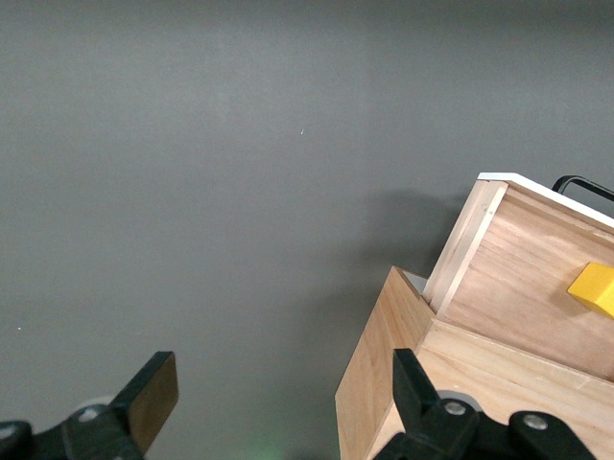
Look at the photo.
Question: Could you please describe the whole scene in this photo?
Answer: A light wooden cabinet with an open drawer sits at the lower right on a plain grey surface, and a yellow block rests inside the drawer. The drawer has a white front edge with a black handle. Two black gripper fingers reach in from the bottom of the view.

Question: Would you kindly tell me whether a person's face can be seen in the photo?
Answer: No, there is no face in view.

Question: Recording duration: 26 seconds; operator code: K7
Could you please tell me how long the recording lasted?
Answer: 26 seconds

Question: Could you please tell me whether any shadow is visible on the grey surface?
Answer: Yes, a soft dark shadow falls beside the wooden furniture.

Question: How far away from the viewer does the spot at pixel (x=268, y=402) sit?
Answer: Approximately 66.0 cm

